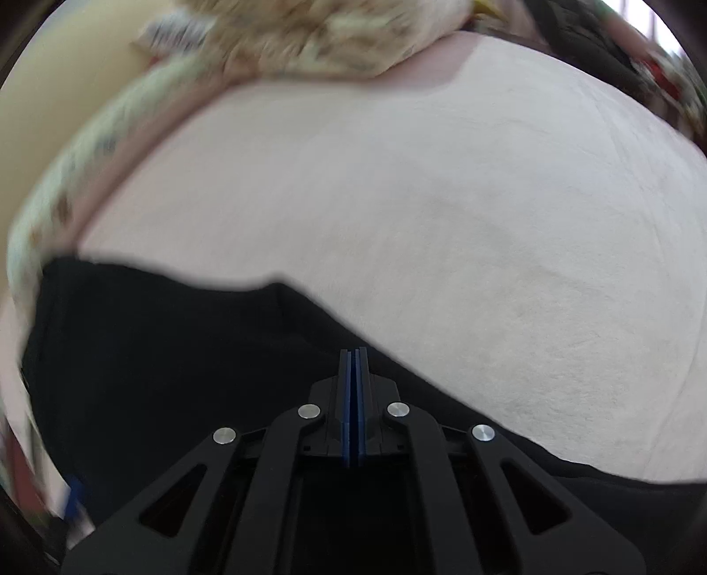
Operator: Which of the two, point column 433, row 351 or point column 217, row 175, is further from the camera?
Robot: Point column 217, row 175
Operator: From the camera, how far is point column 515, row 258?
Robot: Around 16 cm
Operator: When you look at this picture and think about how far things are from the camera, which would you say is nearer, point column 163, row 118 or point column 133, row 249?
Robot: Point column 133, row 249
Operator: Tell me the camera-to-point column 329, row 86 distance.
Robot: Around 31 cm
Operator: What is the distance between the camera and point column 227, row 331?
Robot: Around 14 cm
